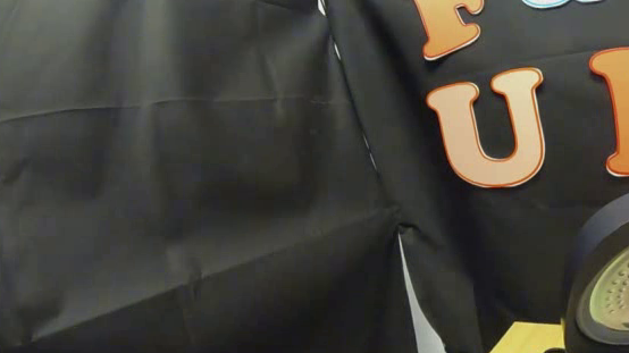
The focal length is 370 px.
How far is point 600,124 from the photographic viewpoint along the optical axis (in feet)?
1.842

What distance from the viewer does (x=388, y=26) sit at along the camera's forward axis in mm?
1005

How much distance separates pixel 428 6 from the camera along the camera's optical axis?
889mm

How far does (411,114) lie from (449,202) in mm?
313

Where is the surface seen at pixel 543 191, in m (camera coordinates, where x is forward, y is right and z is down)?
(0.688, 0.504, 0.029)

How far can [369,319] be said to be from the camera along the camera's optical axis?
0.951 metres

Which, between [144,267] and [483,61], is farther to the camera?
[483,61]

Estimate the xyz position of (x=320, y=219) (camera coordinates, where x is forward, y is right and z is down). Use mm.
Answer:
(894, 14, 120)

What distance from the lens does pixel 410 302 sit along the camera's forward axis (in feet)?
3.604

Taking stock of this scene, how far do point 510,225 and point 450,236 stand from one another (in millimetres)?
234

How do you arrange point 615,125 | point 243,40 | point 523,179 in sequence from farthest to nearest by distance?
point 243,40 > point 523,179 > point 615,125

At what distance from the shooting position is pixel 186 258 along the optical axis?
64.2cm

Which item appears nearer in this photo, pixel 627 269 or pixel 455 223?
pixel 627 269

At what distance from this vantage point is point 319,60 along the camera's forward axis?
107.2 cm

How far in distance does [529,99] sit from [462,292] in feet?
2.249

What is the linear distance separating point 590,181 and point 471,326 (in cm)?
69.0

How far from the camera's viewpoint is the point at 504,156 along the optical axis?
30.02 inches

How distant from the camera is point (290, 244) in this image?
0.799m

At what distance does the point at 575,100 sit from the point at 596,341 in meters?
0.580

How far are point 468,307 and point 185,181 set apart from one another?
90.8 cm

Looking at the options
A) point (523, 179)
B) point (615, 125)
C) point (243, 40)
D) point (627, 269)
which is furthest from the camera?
point (243, 40)

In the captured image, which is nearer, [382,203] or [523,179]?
[523,179]

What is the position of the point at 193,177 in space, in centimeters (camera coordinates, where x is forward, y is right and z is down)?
(70.3, -24.5, -0.2)
